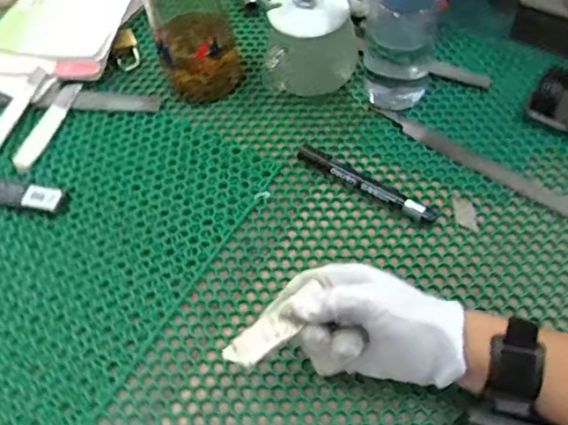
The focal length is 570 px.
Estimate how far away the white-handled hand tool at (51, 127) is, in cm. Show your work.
Edge pixels: (78, 83), (17, 170)
Actual span across the view ≈ 10.7 cm
Span in the image = sqrt((78 - 17)^2 + (170 - 83)^2) = 106 px
Depth = focal length * actual span / span in the image = 570 * 10.7 / 106 = 57.5 cm
